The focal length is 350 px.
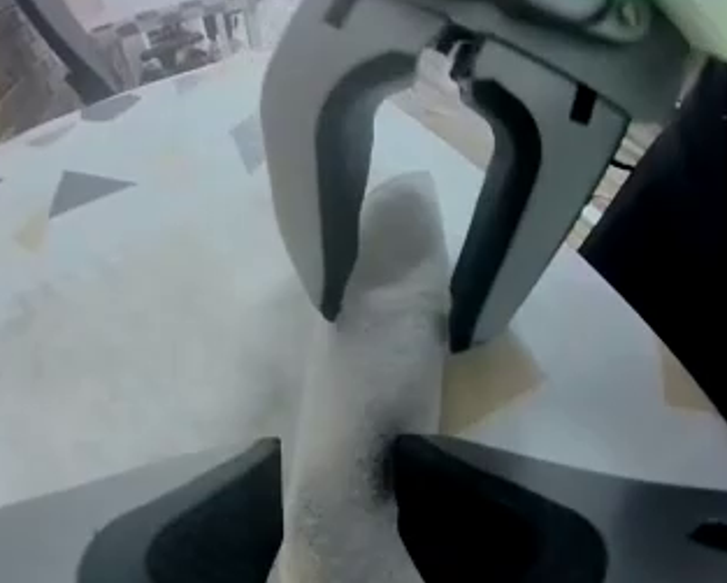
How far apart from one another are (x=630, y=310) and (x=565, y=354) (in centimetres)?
5.6

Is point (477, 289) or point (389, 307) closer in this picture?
point (477, 289)

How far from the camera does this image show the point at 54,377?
14.3 centimetres

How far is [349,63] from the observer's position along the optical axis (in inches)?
3.33

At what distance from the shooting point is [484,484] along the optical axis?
6.7cm

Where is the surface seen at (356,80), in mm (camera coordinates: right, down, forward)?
(-1, -60, 89)

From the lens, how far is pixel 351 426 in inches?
4.69

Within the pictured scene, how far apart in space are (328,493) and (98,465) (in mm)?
104

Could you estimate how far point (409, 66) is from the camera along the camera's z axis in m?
0.088

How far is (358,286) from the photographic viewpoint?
0.146 meters

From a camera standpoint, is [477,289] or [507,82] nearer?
[507,82]

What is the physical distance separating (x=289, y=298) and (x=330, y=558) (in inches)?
4.58

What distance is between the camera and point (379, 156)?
254mm

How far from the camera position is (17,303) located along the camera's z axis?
170mm

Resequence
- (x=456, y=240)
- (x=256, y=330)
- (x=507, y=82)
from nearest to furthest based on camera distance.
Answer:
(x=507, y=82), (x=256, y=330), (x=456, y=240)

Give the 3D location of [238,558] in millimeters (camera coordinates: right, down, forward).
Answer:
(-27, 60, 65)

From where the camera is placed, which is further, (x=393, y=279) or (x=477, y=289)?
(x=393, y=279)

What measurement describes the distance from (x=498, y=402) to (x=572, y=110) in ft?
0.376

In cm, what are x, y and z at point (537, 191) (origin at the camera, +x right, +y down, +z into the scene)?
(5.1, -2.8, 9.4)

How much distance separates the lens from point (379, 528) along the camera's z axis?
0.339 feet

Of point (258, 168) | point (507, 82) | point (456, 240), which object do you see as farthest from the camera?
point (258, 168)

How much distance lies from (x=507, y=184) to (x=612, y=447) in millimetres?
121

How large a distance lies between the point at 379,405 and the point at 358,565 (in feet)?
0.179
